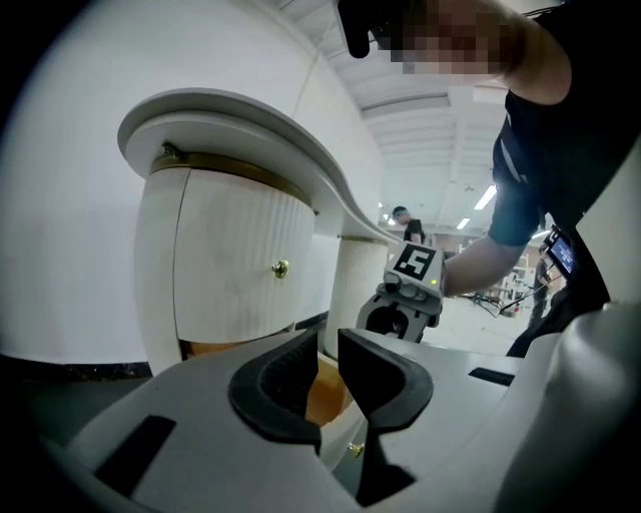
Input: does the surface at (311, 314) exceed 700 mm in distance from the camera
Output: yes
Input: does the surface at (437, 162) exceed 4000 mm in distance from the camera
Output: no
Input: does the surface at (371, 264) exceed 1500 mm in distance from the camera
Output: no
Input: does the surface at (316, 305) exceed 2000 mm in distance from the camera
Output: no
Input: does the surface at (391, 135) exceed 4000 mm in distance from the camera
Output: no
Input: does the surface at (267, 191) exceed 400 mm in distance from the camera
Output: no
